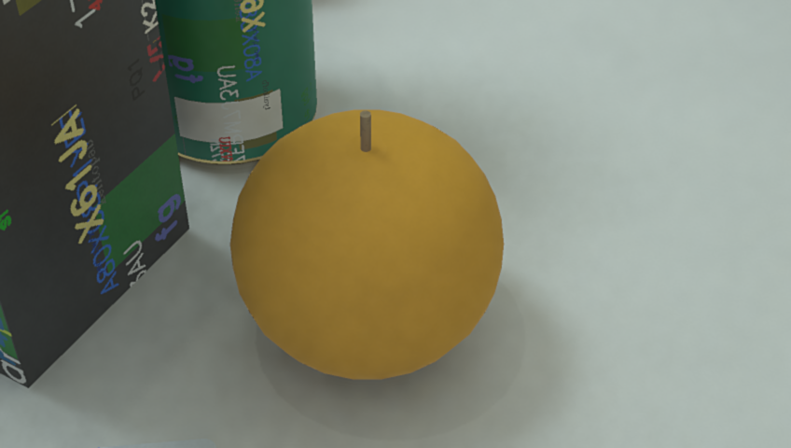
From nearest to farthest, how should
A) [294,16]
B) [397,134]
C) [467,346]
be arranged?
[397,134] < [467,346] < [294,16]

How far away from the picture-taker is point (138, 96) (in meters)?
0.309

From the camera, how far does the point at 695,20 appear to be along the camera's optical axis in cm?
43.0

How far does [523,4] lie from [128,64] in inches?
7.03

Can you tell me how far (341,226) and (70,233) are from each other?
74mm

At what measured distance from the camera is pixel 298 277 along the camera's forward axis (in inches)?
10.98

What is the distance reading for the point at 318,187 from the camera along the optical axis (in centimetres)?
28.0

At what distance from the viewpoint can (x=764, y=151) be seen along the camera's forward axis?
38.0 cm

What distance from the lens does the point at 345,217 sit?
0.906 feet

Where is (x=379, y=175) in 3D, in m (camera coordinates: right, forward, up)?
(-0.004, 0.281, 0.011)

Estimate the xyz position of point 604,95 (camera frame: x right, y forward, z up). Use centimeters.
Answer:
(6.7, 40.0, 4.1)

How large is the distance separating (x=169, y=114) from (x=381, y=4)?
5.25 inches

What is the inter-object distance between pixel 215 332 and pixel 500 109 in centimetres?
12.3

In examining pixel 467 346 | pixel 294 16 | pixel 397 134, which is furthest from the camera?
pixel 294 16

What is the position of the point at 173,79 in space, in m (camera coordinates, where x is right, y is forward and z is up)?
(-0.063, 0.351, 0.041)

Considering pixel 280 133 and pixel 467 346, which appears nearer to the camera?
pixel 467 346

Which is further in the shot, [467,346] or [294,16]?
[294,16]

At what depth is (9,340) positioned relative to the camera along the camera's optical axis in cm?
30.1

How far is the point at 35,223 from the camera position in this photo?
29.1cm

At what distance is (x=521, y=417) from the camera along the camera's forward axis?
30.8cm

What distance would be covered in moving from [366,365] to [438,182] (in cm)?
4.6

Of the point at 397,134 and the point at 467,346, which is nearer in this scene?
the point at 397,134

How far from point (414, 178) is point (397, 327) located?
34mm
